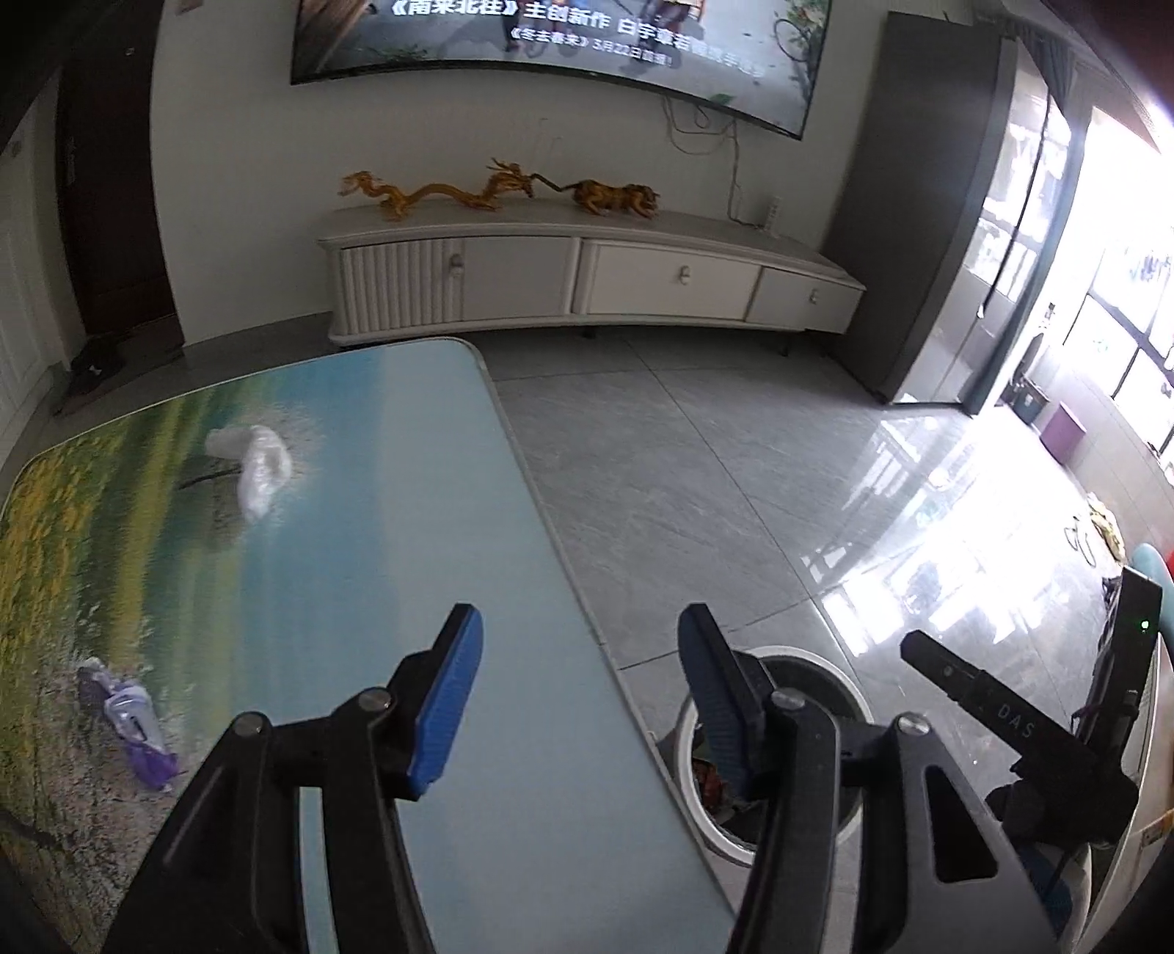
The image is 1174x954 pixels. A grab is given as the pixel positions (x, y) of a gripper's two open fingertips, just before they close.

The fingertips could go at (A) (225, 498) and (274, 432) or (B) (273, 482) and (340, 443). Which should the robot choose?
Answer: A

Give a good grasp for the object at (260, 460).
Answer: [[229, 481], [290, 438]]

